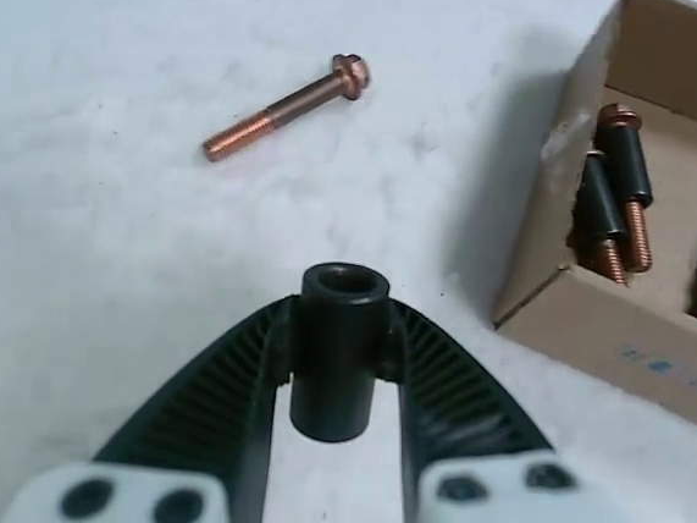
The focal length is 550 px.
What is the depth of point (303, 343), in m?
0.122
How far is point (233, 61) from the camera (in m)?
0.244
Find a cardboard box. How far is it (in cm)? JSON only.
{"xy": [631, 328], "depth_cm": 16.1}
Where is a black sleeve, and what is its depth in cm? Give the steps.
Position in the image: (336, 358)
Edge pixels: (346, 264), (346, 441)
Size in the image = 441 − 264 = 177 px
Real size ≈ 4.1 cm
Distance from the camera = focal length × real size / size in the image = 550 × 4.1 / 177 = 12.7 cm
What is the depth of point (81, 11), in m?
0.248
